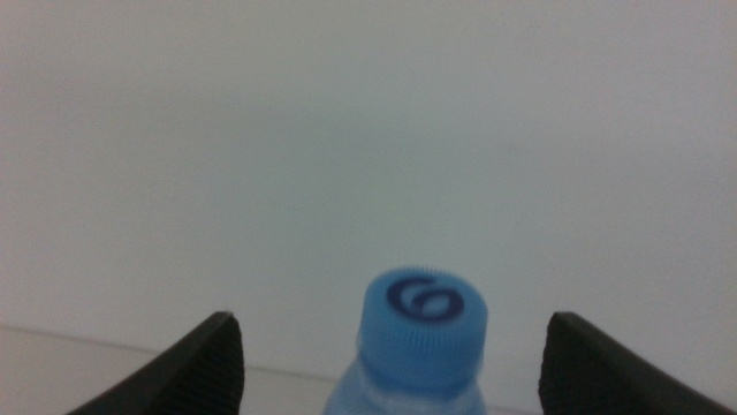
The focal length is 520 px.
<question>What's the vertical misalignment between the gripper heading and the bottle near (412, 370), seen in the wrist cam? Reply in plain English.</question>
<answer>Shift 1 cm down to line up.</answer>
<question>what depth is the bottle near (412, 370) at
Reply in plain English.</question>
<answer>Approximately 13 cm.</answer>
